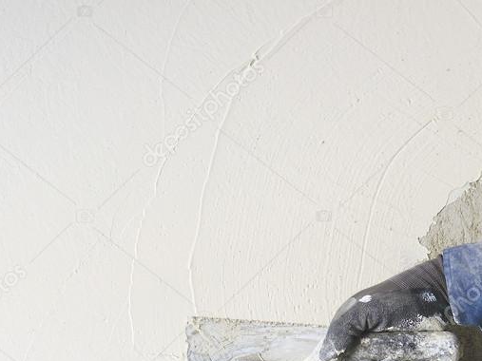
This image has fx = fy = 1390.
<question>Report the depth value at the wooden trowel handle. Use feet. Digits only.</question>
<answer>4.5</answer>
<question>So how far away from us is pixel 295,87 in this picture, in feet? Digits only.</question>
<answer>4.8</answer>
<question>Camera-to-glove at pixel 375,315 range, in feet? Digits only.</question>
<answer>4.5</answer>
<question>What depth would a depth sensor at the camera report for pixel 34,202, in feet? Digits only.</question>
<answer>4.6</answer>
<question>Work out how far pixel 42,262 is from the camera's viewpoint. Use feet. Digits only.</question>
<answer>4.6</answer>
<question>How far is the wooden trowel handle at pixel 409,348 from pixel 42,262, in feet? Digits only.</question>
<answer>1.3</answer>
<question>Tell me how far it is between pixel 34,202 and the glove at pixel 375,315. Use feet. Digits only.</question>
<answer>1.2</answer>
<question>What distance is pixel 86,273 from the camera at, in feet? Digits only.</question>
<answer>4.6</answer>
